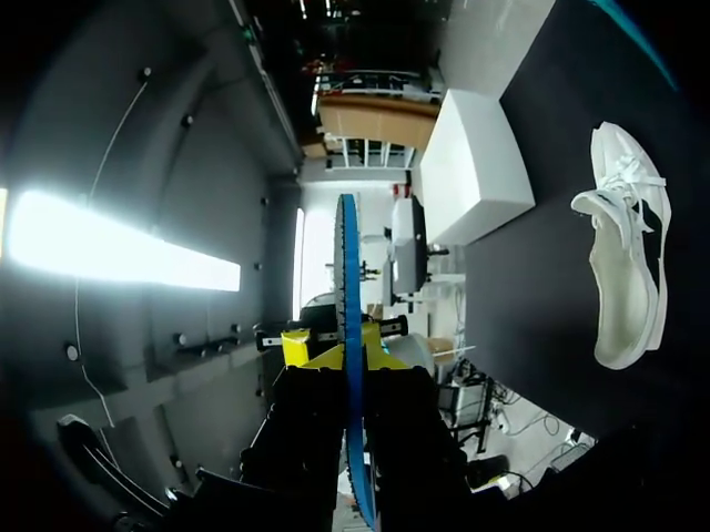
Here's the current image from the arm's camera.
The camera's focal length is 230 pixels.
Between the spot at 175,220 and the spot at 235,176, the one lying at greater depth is the spot at 235,176.
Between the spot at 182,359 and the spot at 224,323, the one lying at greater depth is the spot at 224,323.
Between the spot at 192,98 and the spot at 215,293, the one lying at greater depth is the spot at 215,293.
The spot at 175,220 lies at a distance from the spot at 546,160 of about 3.05 meters.
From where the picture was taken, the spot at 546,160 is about 0.30 meters away.
